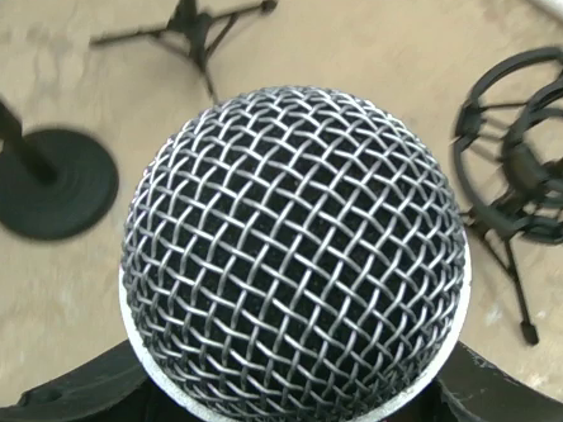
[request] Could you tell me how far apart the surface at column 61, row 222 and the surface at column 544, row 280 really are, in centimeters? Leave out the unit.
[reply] 44.5
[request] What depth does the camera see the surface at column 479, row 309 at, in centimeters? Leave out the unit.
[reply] 49.2
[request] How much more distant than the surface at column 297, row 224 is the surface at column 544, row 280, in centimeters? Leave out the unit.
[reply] 43.7
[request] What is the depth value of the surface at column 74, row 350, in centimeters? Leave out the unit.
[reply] 46.8
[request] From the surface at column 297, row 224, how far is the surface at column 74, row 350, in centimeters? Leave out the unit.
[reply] 45.0
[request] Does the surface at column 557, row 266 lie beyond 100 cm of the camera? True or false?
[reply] false
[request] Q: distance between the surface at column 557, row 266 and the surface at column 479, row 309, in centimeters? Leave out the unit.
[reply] 9.4
